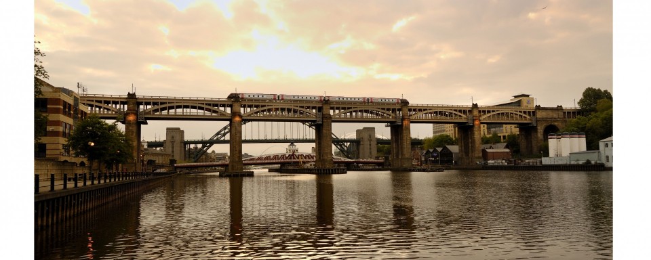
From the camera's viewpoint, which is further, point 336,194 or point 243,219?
point 336,194

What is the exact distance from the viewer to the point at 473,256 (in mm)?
20328

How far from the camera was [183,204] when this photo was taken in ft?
150

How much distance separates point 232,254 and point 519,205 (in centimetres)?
2717

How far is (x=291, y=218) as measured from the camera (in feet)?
111

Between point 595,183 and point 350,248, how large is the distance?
185 feet

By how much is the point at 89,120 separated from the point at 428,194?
47.5 m

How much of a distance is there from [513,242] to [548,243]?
5.01ft

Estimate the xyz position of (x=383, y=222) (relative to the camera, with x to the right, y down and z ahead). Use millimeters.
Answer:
(3701, 5908, 30875)

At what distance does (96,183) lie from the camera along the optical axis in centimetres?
4700

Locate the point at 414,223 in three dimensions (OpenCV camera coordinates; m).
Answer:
(5.60, 5.86, 30.39)

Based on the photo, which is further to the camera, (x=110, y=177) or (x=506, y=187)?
(x=506, y=187)

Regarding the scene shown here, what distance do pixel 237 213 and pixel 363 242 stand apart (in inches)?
648

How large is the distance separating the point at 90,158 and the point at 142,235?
46.2 m

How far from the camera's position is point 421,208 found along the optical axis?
38656 millimetres

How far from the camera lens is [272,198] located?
53.2m

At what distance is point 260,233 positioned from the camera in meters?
27.1

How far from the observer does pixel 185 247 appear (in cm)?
2314

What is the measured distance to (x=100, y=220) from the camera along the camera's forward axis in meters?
33.4

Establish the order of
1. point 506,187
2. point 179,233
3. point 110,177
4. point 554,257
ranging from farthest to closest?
1. point 506,187
2. point 110,177
3. point 179,233
4. point 554,257

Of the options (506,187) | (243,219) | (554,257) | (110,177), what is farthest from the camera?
(506,187)

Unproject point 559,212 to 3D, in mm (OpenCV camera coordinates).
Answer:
(16496, 5866, 34156)

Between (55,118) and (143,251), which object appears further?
(55,118)
